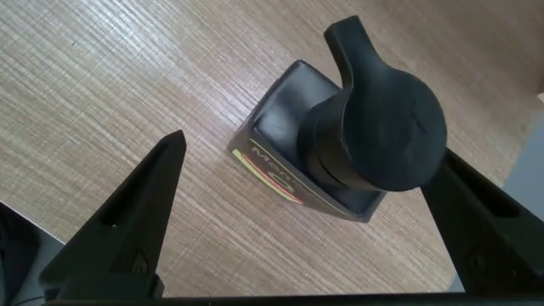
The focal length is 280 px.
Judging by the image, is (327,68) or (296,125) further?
(327,68)

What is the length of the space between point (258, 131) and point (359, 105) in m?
0.048

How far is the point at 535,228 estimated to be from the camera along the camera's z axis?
0.073 metres

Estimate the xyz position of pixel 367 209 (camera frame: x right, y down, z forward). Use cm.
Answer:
(3.9, 2.4, 11.3)

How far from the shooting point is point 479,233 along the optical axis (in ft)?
0.258

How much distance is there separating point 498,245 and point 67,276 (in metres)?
0.107

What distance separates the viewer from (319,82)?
0.411 ft

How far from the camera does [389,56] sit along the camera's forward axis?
234 mm

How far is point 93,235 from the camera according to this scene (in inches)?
2.82

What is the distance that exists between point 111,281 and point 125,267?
0.010 meters

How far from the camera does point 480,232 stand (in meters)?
0.078

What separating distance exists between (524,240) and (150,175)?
0.359 feet

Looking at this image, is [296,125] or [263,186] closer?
[296,125]

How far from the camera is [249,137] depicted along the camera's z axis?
0.123 meters

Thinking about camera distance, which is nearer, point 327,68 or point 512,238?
point 512,238

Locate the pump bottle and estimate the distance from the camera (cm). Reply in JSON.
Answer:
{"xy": [275, 119], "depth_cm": 11.8}

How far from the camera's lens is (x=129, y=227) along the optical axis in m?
0.075

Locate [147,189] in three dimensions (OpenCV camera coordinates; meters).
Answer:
(-0.040, 0.012, 0.088)
